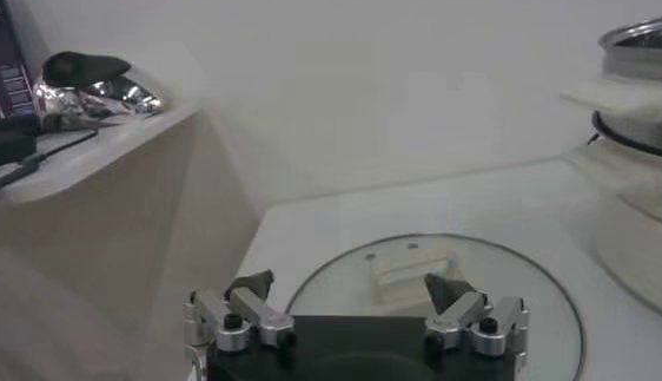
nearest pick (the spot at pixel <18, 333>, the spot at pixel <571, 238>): spot at pixel <571, 238>
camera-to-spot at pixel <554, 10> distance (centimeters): 54.7
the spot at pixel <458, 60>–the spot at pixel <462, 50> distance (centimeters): 1.6
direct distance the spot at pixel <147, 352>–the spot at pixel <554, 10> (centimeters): 102.8
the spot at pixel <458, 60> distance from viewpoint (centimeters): 58.6
